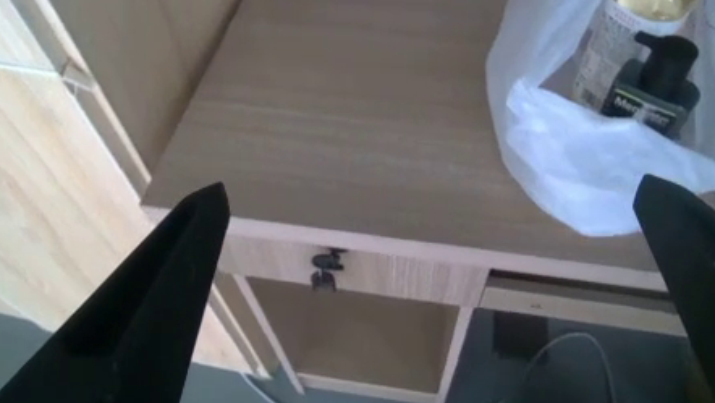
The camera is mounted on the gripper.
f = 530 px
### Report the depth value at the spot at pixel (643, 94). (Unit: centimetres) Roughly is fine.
41

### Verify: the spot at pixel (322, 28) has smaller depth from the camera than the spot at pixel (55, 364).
no

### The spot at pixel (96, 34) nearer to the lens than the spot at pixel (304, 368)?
yes

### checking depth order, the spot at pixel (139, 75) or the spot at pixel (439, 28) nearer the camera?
spot at pixel (139, 75)

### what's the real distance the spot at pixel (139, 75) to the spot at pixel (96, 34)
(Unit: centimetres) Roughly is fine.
6

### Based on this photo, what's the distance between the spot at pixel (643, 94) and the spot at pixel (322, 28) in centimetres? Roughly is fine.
35

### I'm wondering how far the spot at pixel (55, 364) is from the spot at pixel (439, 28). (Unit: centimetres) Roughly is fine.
59

